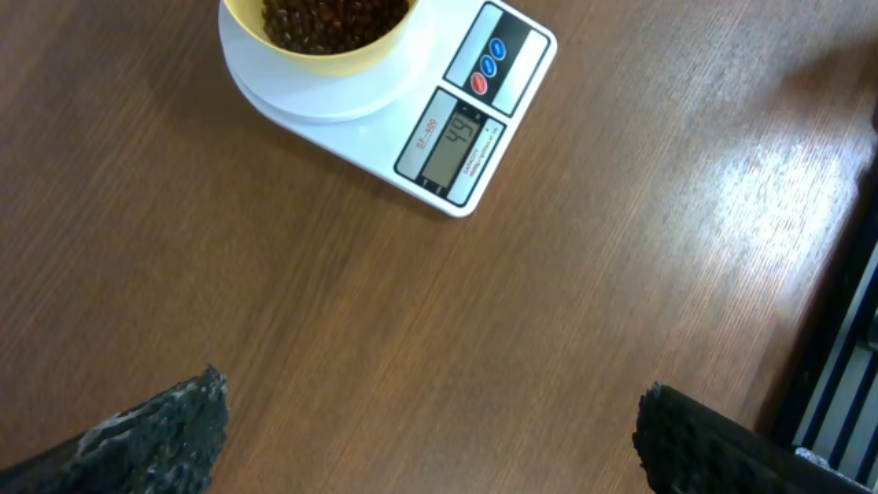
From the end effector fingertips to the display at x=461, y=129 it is 9.6 inches.
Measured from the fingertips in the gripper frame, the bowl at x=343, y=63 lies 2.2 inches to the left, 2.2 inches up and 8.1 inches forward.
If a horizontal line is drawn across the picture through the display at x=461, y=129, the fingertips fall below it.
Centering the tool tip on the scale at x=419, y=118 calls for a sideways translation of 0.5 inches to the left.
